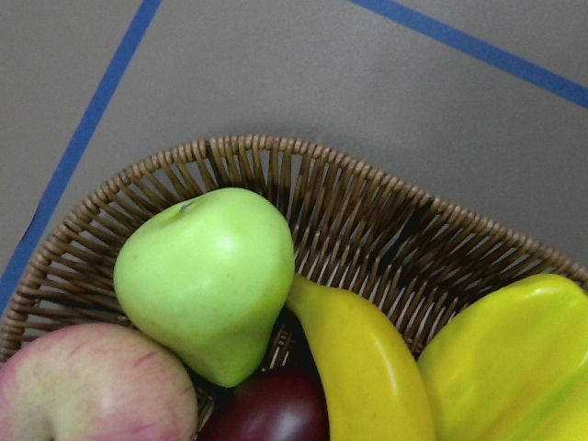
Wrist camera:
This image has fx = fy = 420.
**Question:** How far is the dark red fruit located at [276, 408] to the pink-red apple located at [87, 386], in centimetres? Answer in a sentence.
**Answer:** Taking depth into account, the dark red fruit located at [276, 408] and the pink-red apple located at [87, 386] are 7.3 centimetres apart.

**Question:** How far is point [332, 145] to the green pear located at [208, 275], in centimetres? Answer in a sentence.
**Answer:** Taking depth into account, point [332, 145] and the green pear located at [208, 275] are 10.9 centimetres apart.

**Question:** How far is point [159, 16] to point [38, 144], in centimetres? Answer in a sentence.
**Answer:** Taking depth into account, point [159, 16] and point [38, 144] are 9.9 centimetres apart.

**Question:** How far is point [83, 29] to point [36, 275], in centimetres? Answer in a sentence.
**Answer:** Taking depth into account, point [83, 29] and point [36, 275] are 14.1 centimetres apart.

